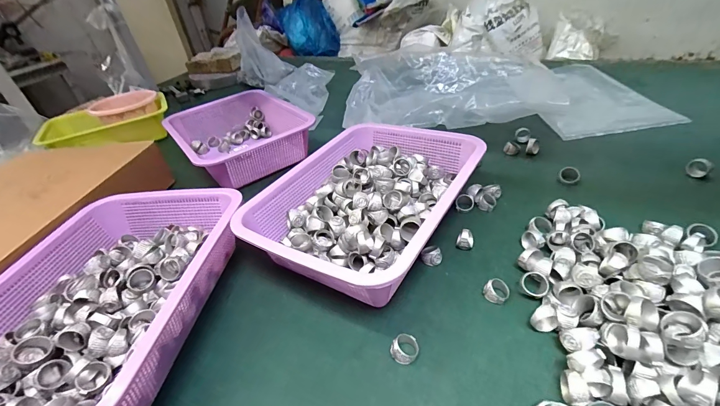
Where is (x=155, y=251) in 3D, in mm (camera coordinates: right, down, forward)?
(-246, 58, 416)

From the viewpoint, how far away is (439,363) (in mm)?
318

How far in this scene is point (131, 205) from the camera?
467 millimetres

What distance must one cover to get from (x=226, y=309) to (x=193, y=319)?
36mm

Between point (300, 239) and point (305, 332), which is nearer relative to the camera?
point (305, 332)

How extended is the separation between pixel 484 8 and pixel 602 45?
53.0 cm

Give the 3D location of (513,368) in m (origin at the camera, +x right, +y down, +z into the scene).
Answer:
(0.134, 0.145, 0.304)

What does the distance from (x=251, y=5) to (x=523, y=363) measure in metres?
2.317

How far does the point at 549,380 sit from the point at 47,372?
0.429 metres

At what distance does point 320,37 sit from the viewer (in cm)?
179.1

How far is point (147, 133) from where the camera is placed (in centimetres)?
77.5

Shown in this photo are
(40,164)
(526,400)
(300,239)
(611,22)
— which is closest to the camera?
(526,400)

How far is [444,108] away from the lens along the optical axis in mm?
629

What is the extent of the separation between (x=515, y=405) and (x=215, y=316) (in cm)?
30.9

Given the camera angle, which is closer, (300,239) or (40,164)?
(300,239)

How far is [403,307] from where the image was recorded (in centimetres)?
37.4

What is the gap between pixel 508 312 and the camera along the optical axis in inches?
13.66

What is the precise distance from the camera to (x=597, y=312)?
305 mm

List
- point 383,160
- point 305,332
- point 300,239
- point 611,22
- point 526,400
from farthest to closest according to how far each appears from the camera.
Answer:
point 611,22 → point 383,160 → point 300,239 → point 305,332 → point 526,400

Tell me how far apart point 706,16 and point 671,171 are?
142.0cm

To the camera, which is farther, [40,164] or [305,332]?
[40,164]

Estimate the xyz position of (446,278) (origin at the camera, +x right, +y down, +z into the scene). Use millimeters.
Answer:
(99, 85, 396)

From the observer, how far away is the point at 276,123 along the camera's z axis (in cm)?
74.2
